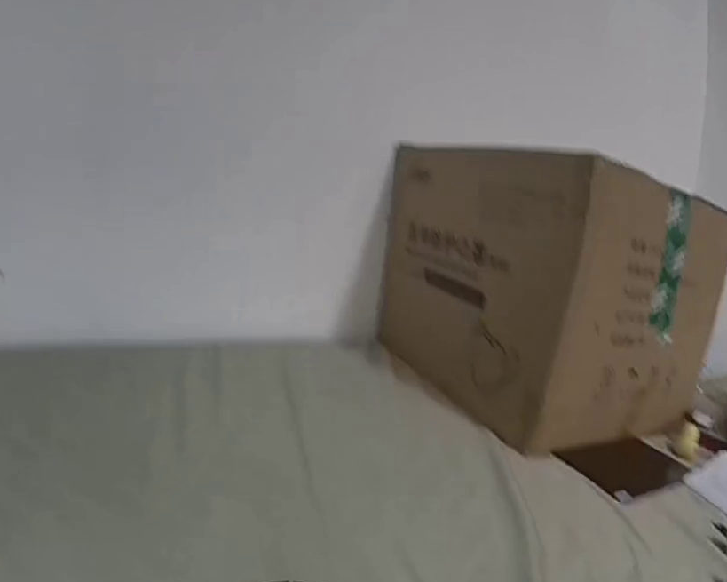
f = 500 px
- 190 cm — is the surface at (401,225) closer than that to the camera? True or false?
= true
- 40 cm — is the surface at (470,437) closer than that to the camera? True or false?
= false
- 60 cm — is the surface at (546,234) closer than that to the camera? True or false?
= false
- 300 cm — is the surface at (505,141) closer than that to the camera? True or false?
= true
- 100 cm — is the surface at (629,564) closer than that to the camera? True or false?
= true
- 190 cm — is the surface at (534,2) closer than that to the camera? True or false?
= true
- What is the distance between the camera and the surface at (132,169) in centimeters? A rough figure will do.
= 98
